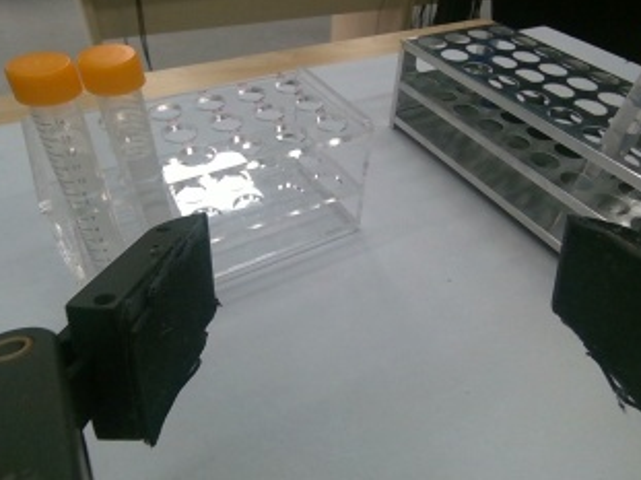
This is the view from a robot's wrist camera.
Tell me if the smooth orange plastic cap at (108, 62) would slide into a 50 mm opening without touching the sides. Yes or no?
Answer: Yes
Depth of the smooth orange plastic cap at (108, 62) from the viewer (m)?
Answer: 0.154
